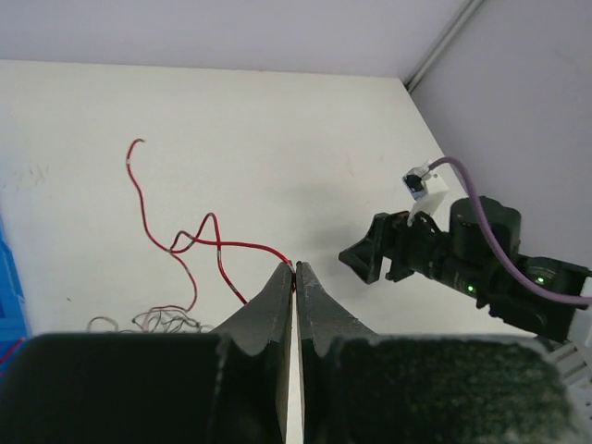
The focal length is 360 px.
camera depth of the surface at (197, 90) = 70.1 centimetres
distance between the surface at (219, 179) and the surface at (335, 220) = 21.8 centimetres
the surface at (124, 144) depth estimate = 59.5 centimetres
d(the surface at (197, 90), the surface at (472, 119)) = 63.0 centimetres
sensor-to-surface at (311, 196) distance = 67.4 centimetres
the surface at (124, 144) to the surface at (542, 404) straight line = 65.8 centimetres
the surface at (542, 404) range from camera = 3.0 centimetres
the surface at (219, 179) depth (from camera) = 62.3 centimetres
